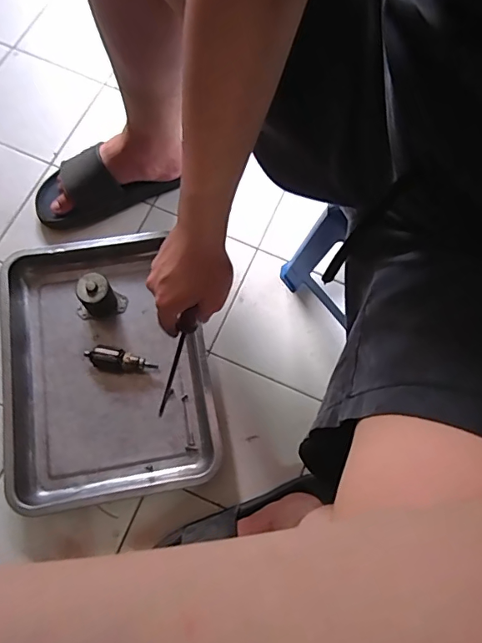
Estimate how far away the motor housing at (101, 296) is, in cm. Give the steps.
Endpoints: (76, 297), (127, 297)
Actual size ≈ 7.7 cm
Size in the image = 127 − 76 = 51 px
Focal length ≈ 470 px
Depth = focal length × actual size ÷ size in the image = 470 × 7.7 ÷ 51 = 71.0 cm
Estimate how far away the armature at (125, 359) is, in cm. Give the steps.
Endpoints: (83, 354), (158, 368)
Actual size ≈ 11.7 cm
Size in the image = √((158 − 83)² + (368 − 354)²) = 76 px
Depth = focal length × actual size ÷ size in the image = 470 × 11.7 ÷ 76 = 72.4 cm
